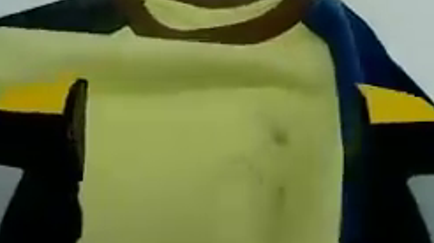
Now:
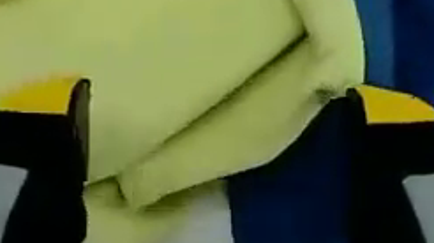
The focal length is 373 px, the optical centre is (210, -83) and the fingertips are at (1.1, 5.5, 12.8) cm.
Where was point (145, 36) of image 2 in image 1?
[112, 213]
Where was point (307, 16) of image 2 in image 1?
out of view
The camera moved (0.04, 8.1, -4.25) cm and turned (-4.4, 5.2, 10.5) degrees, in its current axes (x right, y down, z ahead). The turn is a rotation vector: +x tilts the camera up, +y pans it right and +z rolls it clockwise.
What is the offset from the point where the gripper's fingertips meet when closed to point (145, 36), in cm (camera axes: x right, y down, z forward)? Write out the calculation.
In image 1: (112, 213)
Lens distortion: too large to triangulate
Estimated depth ≈ 18.7 cm
Right of the camera ≈ -3.4 cm
Down from the camera ≈ 6.2 cm
Offset = (right, down, depth) - fingertips = (-3.4, 6.2, 18.7) - (1.1, 5.5, 12.8) = (-4.5, 0.7, 5.9) cm
Would closing now pinch that exact spot? no
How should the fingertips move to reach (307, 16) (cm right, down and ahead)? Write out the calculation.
In image 1: out of view, so can't triangulate
Estimated depth ≈ 15.7 cm
Right of the camera ≈ 4.3 cm
Down from the camera ≈ 4.4 cm
Offset = (right, down, depth) - fingertips = (4.3, 4.4, 15.7) - (1.1, 5.5, 12.8) = (3.2, -1.1, 2.9) cm
Would closing now pinch that exact spot? no
